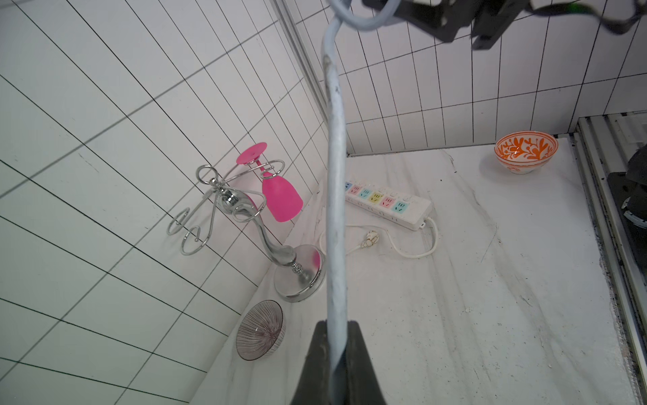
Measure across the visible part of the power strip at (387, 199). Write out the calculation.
Actual size ≈ 8.0 cm
Opposite edges: (382, 217), (391, 189)
Size in pixels = sqrt((391 - 382)^2 + (217 - 189)^2) = 29 px
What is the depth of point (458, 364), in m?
0.361
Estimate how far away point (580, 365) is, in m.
0.310
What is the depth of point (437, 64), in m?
0.601
